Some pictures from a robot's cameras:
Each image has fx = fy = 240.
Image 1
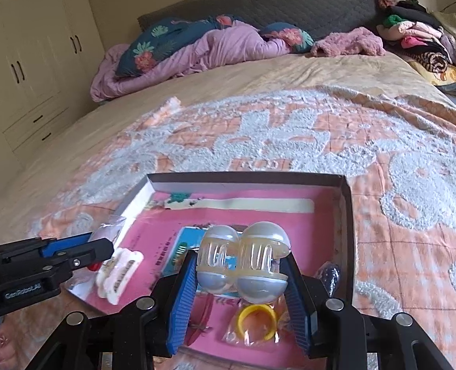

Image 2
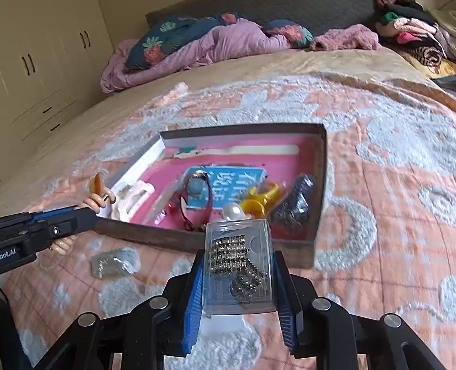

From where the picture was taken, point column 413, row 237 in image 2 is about 182 mm away.
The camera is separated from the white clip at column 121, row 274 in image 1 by 253 mm.
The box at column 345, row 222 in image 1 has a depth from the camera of 239 mm.
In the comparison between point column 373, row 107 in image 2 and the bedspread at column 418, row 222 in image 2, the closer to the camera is the bedspread at column 418, row 222 in image 2.
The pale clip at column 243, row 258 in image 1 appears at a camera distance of 108 mm.
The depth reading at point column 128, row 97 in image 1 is 1345 mm.
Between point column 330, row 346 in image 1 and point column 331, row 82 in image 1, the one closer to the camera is point column 330, row 346 in image 1.
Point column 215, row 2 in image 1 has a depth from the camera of 1601 mm.
